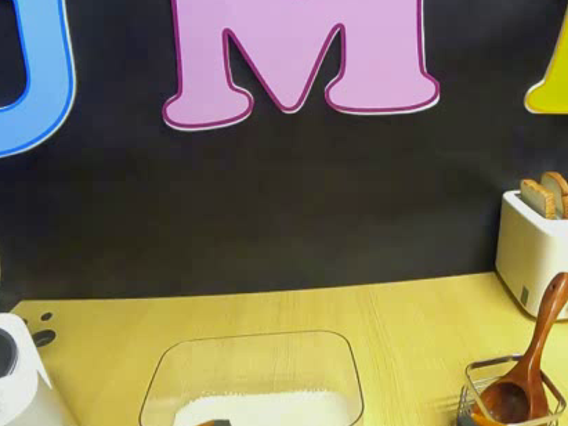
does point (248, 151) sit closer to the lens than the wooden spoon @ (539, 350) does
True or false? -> False.
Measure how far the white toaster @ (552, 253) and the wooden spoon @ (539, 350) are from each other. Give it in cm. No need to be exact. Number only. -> 23
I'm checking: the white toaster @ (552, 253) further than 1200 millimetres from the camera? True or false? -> False.
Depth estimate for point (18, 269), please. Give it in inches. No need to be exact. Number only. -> 27
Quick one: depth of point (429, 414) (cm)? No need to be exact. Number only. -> 44
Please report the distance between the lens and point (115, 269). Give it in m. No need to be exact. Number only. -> 0.71
